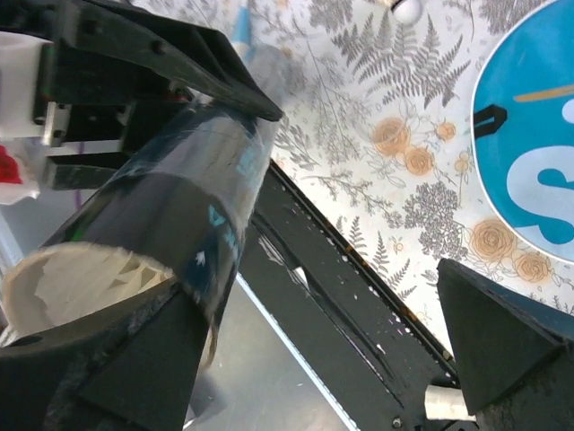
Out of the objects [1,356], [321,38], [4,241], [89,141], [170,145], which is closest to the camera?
[1,356]

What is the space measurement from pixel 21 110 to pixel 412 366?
0.380 m

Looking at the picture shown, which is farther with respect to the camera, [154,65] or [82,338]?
[154,65]

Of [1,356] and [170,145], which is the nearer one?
[1,356]

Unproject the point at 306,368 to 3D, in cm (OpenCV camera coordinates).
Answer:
(2.3, 17.7, 44.6)

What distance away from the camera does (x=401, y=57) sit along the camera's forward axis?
0.400 meters

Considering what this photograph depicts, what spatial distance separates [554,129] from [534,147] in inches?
0.87

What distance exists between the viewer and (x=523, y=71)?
0.322 metres

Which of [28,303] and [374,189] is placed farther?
[374,189]

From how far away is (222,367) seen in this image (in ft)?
1.668

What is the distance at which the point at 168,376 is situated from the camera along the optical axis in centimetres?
10.8

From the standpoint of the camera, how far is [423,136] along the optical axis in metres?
0.386

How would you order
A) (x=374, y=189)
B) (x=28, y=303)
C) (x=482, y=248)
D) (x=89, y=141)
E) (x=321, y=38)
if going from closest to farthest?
(x=28, y=303), (x=89, y=141), (x=482, y=248), (x=374, y=189), (x=321, y=38)

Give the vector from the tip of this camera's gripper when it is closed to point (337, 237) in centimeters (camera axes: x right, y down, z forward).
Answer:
(4.3, 0.5, 28.7)

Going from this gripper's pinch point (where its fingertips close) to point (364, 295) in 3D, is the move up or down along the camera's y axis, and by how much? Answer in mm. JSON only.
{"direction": "down", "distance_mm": 67}

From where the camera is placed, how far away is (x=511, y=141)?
32.4cm

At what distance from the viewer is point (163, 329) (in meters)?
0.106

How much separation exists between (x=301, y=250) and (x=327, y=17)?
0.888 ft

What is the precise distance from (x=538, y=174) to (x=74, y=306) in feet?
1.137

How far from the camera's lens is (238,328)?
19.56 inches

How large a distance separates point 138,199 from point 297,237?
0.328 metres

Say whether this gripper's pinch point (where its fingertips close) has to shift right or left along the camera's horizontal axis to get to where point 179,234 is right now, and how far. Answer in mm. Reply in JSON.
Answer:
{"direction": "left", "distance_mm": 49}

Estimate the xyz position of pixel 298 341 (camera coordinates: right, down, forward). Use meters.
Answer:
(0.014, 0.146, 0.450)

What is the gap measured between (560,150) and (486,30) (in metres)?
0.138

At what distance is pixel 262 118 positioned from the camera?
0.252 metres

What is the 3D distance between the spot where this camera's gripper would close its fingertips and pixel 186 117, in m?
0.125

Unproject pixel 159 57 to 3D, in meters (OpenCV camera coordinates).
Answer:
(-0.071, -0.089, 0.227)
